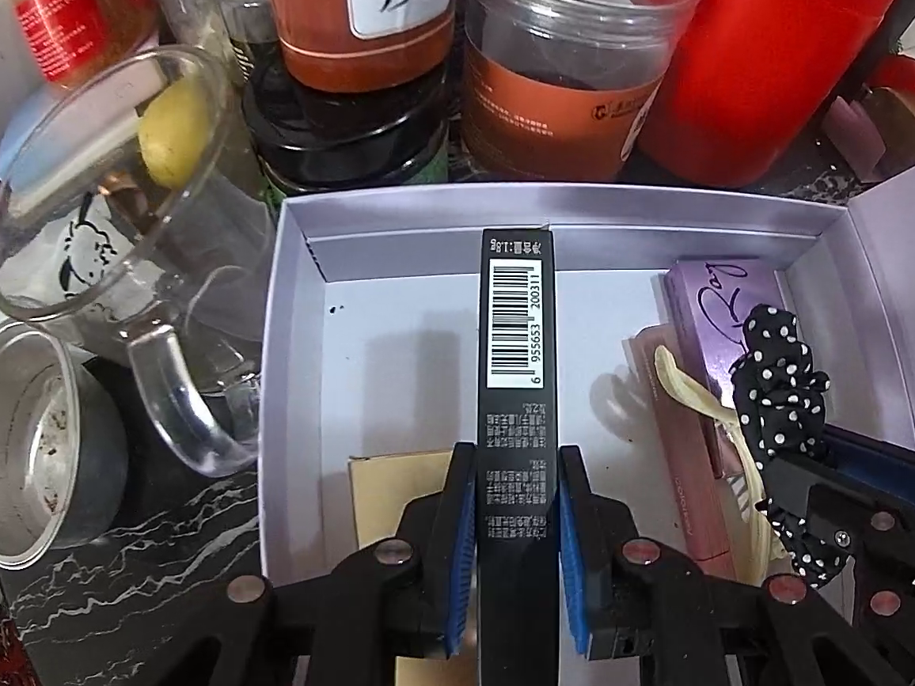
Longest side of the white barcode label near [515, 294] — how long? Approx. 3.0 centimeters.
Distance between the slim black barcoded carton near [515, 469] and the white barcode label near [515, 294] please Approx. 4.0 centimeters.
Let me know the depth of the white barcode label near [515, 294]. Approx. 11.2 centimeters.
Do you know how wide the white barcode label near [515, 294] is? Approx. 1.2 centimeters.
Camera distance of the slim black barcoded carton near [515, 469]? Approx. 10.2 centimeters.
